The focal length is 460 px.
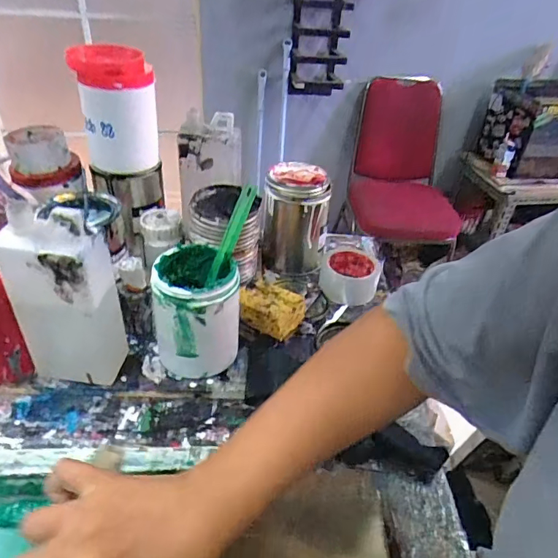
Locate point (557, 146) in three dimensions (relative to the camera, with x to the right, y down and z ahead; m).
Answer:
(1.129, -0.538, 1.874)

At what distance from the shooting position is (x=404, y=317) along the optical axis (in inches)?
14.91

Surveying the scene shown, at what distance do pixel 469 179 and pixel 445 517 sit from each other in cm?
172.1

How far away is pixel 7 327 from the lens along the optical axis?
0.519 meters

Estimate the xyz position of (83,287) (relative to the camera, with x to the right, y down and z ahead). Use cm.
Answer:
(-19.7, 0.8, 46.6)

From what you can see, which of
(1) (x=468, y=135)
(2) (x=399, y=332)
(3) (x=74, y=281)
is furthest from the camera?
(1) (x=468, y=135)

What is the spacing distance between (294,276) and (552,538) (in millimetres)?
584

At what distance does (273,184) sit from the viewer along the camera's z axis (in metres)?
0.732

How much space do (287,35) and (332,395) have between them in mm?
1749

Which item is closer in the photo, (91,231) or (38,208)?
(91,231)

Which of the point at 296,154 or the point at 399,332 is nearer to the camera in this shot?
the point at 399,332

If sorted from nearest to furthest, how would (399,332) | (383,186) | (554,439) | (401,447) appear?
(554,439), (399,332), (401,447), (383,186)

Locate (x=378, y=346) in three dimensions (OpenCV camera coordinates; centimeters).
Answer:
(8.0, 5.4, 37.1)

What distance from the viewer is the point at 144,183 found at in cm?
72.1

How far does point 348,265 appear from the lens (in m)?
0.803

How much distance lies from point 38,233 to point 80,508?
0.270 m

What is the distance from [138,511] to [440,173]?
239.5cm

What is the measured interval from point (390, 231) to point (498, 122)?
610mm

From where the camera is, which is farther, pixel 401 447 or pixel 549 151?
pixel 549 151

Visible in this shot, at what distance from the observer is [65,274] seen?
18.04 inches

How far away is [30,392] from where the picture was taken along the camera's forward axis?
22.06 inches

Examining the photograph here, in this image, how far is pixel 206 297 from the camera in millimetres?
500

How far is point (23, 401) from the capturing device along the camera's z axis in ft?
1.814
